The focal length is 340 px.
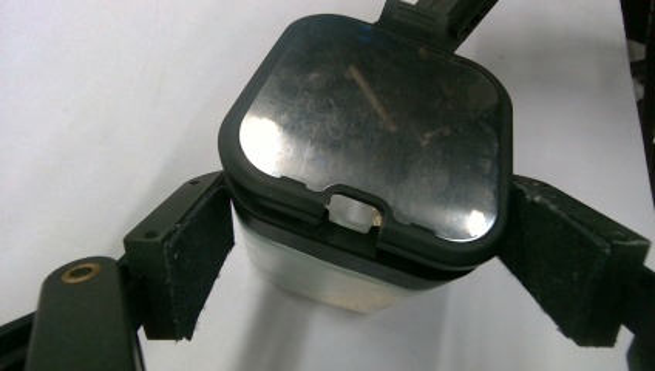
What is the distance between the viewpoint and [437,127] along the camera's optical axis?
0.087 m

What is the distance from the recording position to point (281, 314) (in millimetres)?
148

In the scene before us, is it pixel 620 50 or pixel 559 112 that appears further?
pixel 620 50

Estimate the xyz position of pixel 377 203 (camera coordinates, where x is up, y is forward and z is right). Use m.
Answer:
(-0.004, 0.077, 0.011)

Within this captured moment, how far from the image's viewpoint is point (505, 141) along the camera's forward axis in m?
0.085

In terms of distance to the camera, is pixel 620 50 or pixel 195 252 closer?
pixel 195 252

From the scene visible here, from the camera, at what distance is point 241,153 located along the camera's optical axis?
0.245 ft

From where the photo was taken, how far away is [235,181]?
0.074m

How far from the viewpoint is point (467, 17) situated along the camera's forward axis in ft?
0.479

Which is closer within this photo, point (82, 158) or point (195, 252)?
point (195, 252)

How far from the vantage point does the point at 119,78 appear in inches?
7.60

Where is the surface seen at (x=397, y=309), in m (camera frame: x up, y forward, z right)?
(-0.058, 0.156, 0.033)

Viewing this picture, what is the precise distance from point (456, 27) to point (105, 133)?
0.182 metres

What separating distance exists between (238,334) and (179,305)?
0.081 metres

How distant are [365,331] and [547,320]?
9.3 cm

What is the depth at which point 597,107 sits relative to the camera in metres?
0.234

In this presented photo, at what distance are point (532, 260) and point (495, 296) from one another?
0.096m

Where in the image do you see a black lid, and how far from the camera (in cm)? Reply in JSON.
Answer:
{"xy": [363, 146], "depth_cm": 7.9}
